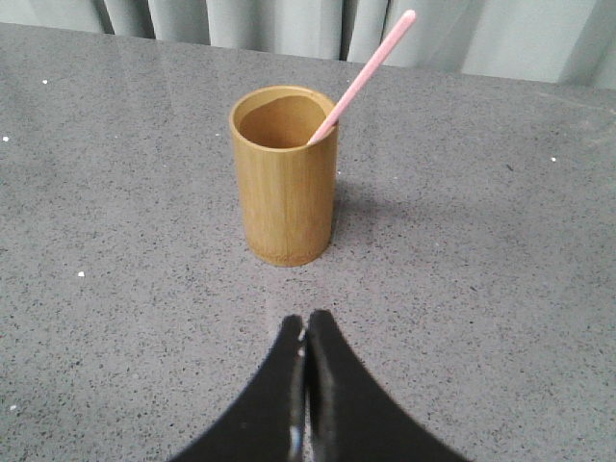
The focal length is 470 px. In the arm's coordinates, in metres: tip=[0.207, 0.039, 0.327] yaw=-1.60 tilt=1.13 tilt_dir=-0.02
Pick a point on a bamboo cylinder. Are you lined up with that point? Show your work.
Bamboo cylinder: pixel (285, 175)
Going straight down, the gripper lands: below the picture
Offset right in the picture: about -0.021 m
Offset up in the picture: about 0.193 m
Picture right, in the arm's axes = (cos(yaw), sin(yaw)) = (cos(-1.60), sin(-1.60)) = (-0.029, -1.000)
Picture up, in the arm's axes = (-sin(yaw), cos(yaw)) = (1.000, -0.029)
Move = offset right * picture right + offset up * picture up = -0.021 * (-0.029, -1.000) + 0.193 * (1.000, -0.029) = (0.194, 0.015) m
Goal = tip + move = (0.207, 0.039) + (0.194, 0.015) = (0.401, 0.054) m
Distance to move = sqrt(0.194^2 + 0.015^2) = 0.195 m
Lined up (within 0.02 m)? 0.195 >= 0.02, so no
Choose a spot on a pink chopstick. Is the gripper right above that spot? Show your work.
Pink chopstick: pixel (407, 19)
Going straight down, the gripper lands: below the picture
Offset right in the picture: about 0.055 m
Offset up in the picture: about 0.211 m
Picture right, in the arm's axes = (cos(yaw), sin(yaw)) = (cos(-1.60), sin(-1.60)) = (-0.029, -1.000)
Picture up, in the arm's axes = (-sin(yaw), cos(yaw)) = (1.000, -0.029)
Move = offset right * picture right + offset up * picture up = 0.055 * (-0.029, -1.000) + 0.211 * (1.000, -0.029) = (0.209, -0.061) m
Goal = tip + move = (0.207, 0.039) + (0.209, -0.061) = (0.416, -0.022) m
Distance to move = sqrt(0.209^2 + (-0.061)^2) = 0.218 m
Lined up (within 0.02 m)? 0.218 >= 0.02, so no
